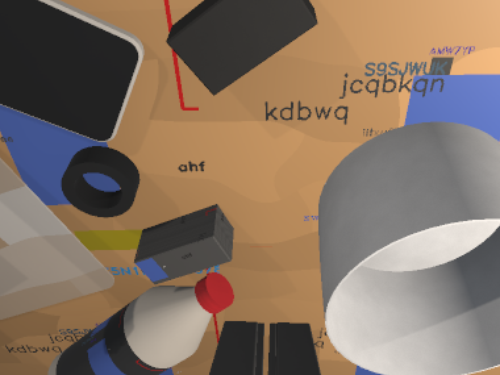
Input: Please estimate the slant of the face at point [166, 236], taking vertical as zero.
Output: 0 deg
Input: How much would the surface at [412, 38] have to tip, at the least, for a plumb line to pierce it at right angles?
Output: 0 deg
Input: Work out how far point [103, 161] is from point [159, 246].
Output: 7.5 cm
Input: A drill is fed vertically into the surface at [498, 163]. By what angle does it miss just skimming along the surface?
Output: 3 deg
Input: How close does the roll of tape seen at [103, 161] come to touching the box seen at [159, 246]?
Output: 3.2 cm
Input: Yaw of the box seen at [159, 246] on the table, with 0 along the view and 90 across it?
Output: 63 deg
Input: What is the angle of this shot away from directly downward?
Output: 39 deg
